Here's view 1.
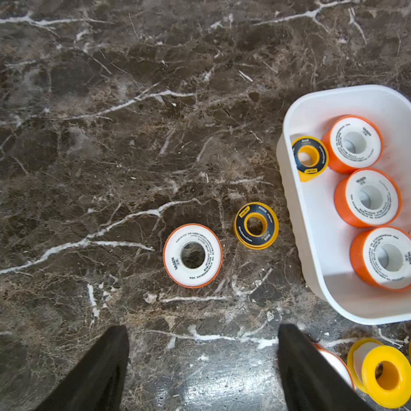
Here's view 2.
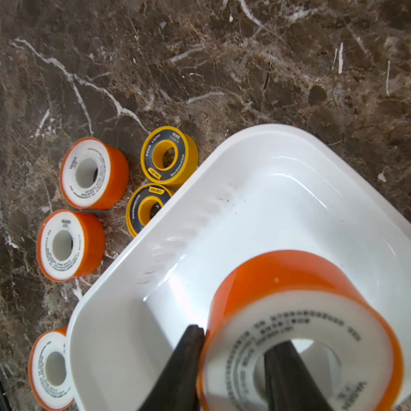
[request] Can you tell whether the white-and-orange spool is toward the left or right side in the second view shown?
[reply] Left
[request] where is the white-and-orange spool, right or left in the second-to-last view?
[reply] Right
